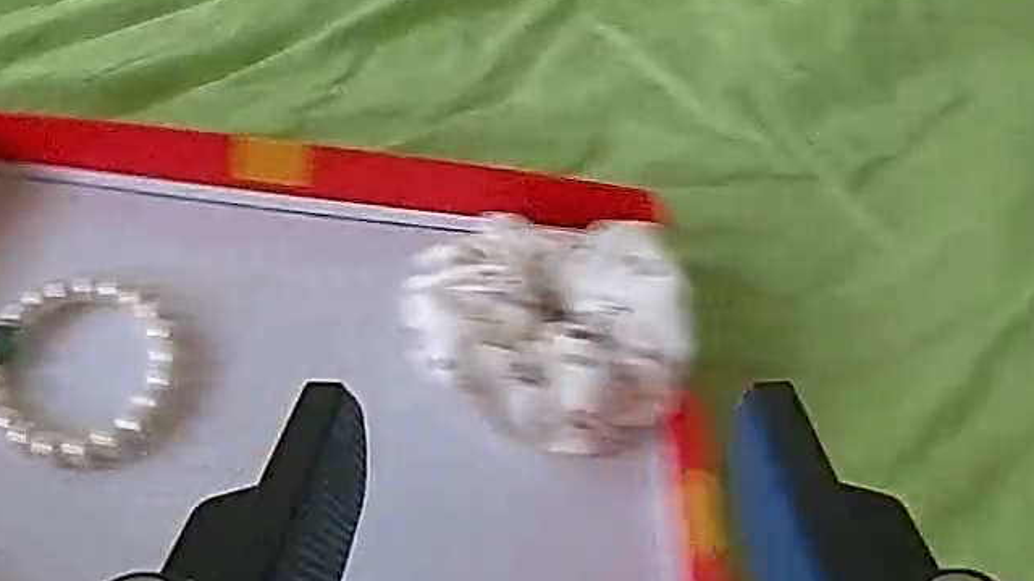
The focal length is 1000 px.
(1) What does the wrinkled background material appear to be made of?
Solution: Fabric
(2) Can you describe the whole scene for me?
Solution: A gripper with two dark fingers is over a flat white surface with a red border and yellow-orange patches, which rests on wrinkled green cloth. A blurry, ruffled white item sits near the corner of the surface, and a ring of pale beads lies to the left.
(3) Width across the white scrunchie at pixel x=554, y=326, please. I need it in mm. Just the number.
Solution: 85
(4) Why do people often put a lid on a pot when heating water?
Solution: A lid traps heat and steam, so the water boils faster.
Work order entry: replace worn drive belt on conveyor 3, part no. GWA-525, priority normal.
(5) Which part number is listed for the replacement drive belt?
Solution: The part number listed is GWA-525.
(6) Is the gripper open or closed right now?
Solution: It is open.
